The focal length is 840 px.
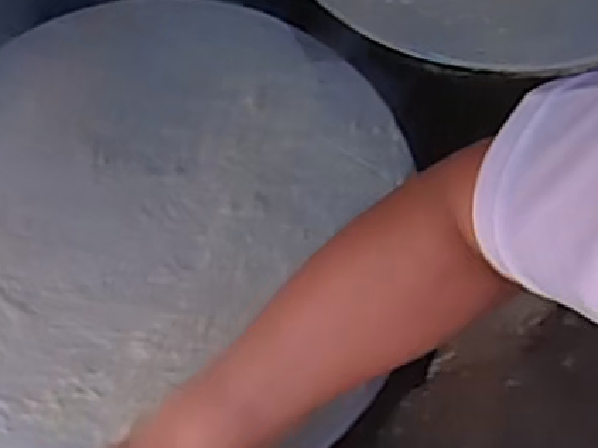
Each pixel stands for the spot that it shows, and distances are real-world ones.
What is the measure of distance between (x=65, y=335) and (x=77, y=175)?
0.365ft

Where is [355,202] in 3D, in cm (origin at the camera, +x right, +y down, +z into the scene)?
(3.8, -1.5, 57.5)

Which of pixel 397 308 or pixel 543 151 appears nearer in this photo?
pixel 543 151

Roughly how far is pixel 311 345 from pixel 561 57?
13.52 inches

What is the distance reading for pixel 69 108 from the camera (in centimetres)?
59.4

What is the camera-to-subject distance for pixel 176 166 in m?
0.584

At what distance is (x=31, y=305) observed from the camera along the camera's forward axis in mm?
547

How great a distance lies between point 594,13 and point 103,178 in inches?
15.41

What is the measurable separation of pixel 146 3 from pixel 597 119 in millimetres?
429

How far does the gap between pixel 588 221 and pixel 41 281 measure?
1.201ft

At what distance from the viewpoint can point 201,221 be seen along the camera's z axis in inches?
22.29

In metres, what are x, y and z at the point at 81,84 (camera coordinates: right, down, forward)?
(-0.161, -0.103, 0.605)

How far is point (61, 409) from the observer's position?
1.717 feet

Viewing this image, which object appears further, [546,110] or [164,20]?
[164,20]

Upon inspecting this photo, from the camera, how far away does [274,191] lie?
0.580 meters

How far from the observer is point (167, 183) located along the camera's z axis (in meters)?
0.577

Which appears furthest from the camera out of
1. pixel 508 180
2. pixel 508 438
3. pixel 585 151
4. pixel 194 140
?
pixel 508 438

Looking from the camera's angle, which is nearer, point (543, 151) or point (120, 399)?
point (543, 151)

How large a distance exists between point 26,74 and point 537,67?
1.255ft

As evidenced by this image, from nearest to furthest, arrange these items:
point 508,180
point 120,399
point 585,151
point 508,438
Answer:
point 585,151, point 508,180, point 120,399, point 508,438

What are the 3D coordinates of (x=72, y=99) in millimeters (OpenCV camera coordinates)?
(-165, -90, 596)

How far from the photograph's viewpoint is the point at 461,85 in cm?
63.4

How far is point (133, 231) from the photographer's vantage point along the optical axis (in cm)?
56.3
